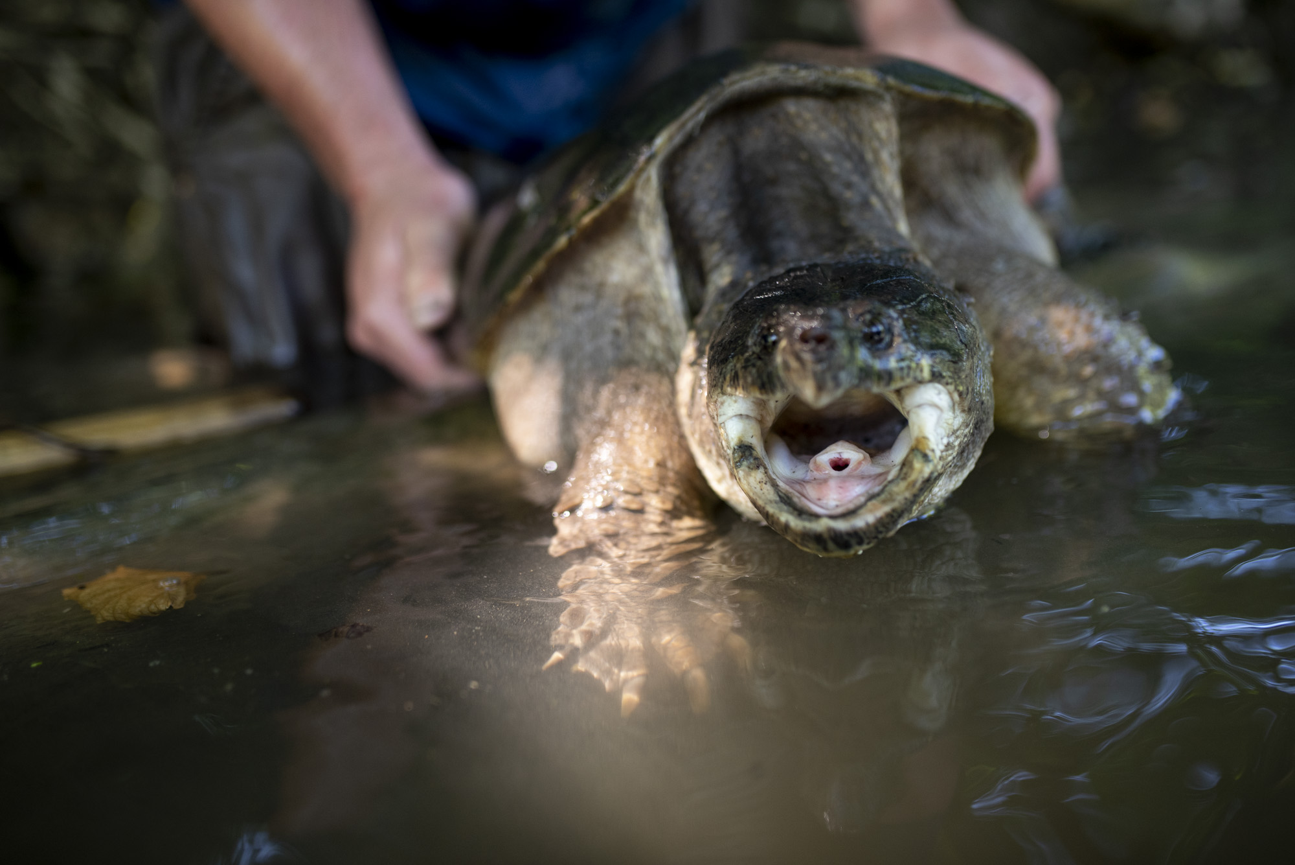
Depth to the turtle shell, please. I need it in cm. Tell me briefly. 47.6cm.
